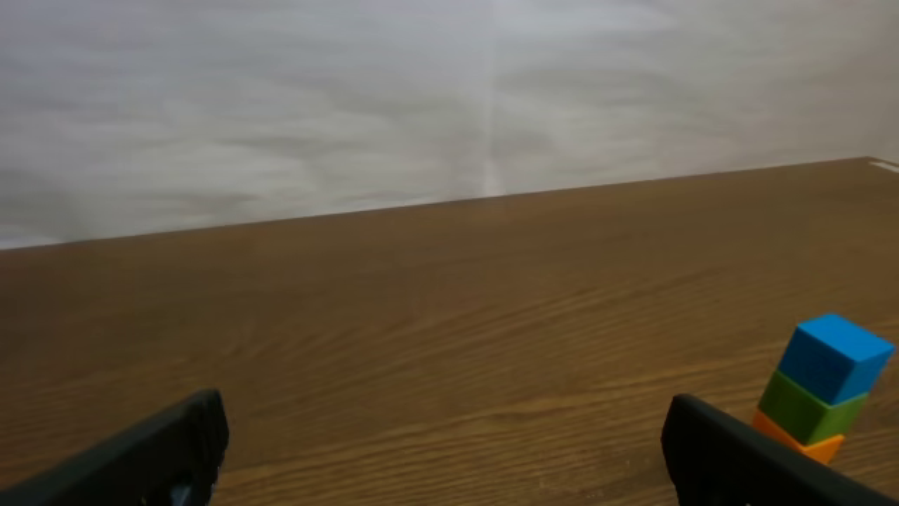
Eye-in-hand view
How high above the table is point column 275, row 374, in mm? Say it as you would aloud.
Zero millimetres.

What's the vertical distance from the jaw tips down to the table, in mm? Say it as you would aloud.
One hundred eighty-two millimetres.

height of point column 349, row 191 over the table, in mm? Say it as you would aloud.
Twenty-nine millimetres.

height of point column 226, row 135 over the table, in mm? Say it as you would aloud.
One hundred eighteen millimetres.

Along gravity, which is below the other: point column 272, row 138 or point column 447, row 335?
Point column 447, row 335.

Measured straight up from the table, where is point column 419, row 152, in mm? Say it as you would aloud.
Seventy-six millimetres.

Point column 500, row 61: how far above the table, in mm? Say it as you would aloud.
One hundred ninety-one millimetres.

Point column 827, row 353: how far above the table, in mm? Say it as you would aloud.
One hundred two millimetres.

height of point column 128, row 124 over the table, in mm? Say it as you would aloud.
One hundred thirty-eight millimetres.

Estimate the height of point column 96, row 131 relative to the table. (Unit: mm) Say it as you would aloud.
One hundred thirty-two millimetres.

